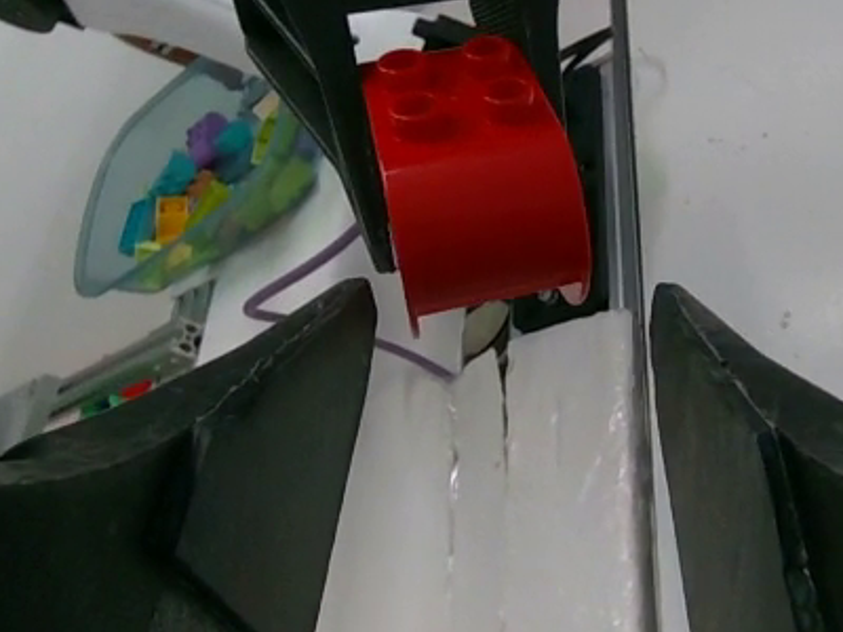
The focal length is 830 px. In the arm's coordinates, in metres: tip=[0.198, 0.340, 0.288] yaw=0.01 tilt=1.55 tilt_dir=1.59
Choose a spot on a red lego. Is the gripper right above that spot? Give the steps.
Red lego: pixel (487, 218)
Going straight down, the gripper lands at: (509, 296)
Gap right in the image ~ 0.008 m, ignoring height (the point only appears left of the landing spot because of the viewpoint)
Gap up in the image ~ 0.004 m
Image right, in the arm's axes = (cos(yaw), sin(yaw)) = (cos(0.01), sin(0.01)) = (1.000, 0.010)
Image up, in the arm's axes = (-sin(yaw), cos(yaw)) = (-0.010, 1.000)
Move = gap right * image right + gap up * image up = 0.008 * (1.000, 0.010) + 0.004 * (-0.010, 1.000) = (0.008, 0.004) m
Target = tip + move = (0.198, 0.340) + (0.008, 0.004) = (0.206, 0.344) m
Distance to move = sqrt(0.008**2 + 0.004**2) = 0.009 m
Lined up (within 0.02 m)? 0.009 < 0.02, so yes
